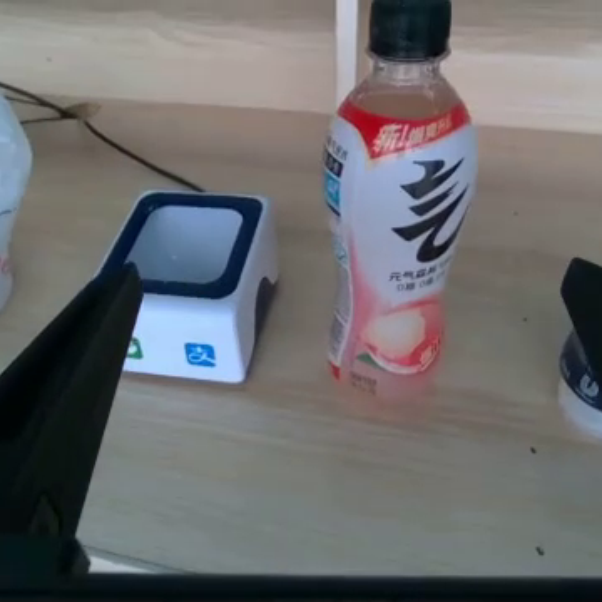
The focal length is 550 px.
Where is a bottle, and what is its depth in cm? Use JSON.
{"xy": [402, 142], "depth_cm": 20.2}
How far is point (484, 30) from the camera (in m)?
0.524
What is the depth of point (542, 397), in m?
0.315
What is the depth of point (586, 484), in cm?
27.3
